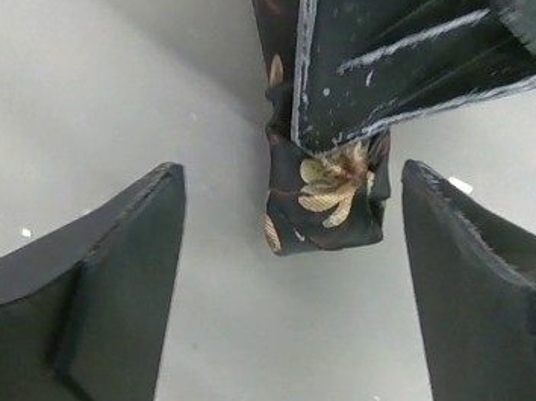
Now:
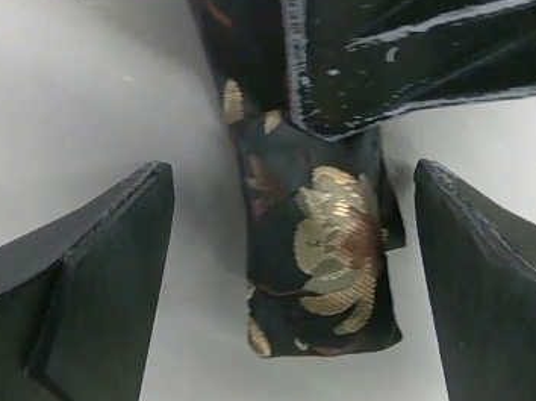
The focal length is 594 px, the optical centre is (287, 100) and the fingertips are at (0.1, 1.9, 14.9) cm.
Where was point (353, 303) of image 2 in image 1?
[336, 202]
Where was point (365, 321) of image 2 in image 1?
[346, 216]
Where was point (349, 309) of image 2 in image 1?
[333, 207]
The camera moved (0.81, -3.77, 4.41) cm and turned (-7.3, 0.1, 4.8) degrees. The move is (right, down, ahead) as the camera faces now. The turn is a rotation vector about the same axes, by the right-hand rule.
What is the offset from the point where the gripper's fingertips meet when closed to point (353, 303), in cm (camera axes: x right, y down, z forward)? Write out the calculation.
In image 1: (336, 202)
Lens distortion: small
Corrected for the turn = (336, 202) rotated by (7.3, -0.1, -4.8) degrees = (339, 121)
Shift in y = 121 - 303 = -182 px
Pixels from centre = 121 - 100 = 21 px
Depth = (focal length * move down - pixels from centre * move ahead) / shift = (594 * (-3.77) - 21 * 4.41) / (-182) = (-2239.38 - 92.61) / (-182) = -2331.99 / (-182) = 12.8 cm
Right of the camera = (x - centre x) * depth / focal length = (353 - 287) * 12.8 / 594 = 1.4 cm
Down from the camera = (y - centre y) * depth / focal length = (303 - 100) * 12.8 / 594 = 4.4 cm
From the fingertips = (right, down, depth) - fingertips = (1.4, 4.4, 12.8) - (0.1, 1.9, 14.9) = (1.3, 2.5, -2.1) cm
Would the fingertips close on that exact spot? maybe
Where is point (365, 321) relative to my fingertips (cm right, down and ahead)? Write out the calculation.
In image 1: (346, 216)
Lens distortion: small
Corrected for the turn = (346, 216) rotated by (7.3, -0.1, -4.8) degrees = (350, 134)
Shift in y = 134 - 321 = -187 px
Pixels from centre = 134 - 100 = 34 px
Depth = (focal length * move down - pixels from centre * move ahead) / shift = (594 * (-3.77) - 34 * 4.41) / (-187) = (-2239.38 - 149.94) / (-187) = -2389.32 / (-187) = 12.8 cm
Right of the camera = (x - centre x) * depth / focal length = (365 - 287) * 12.8 / 594 = 1.7 cm
Down from the camera = (y - centre y) * depth / focal length = (321 - 100) * 12.8 / 594 = 4.8 cm
From the fingertips = (right, down, depth) - fingertips = (1.7, 4.8, 12.8) - (0.1, 1.9, 14.9) = (1.6, 2.9, -2.1) cm
Would the fingertips close on that exact spot? maybe
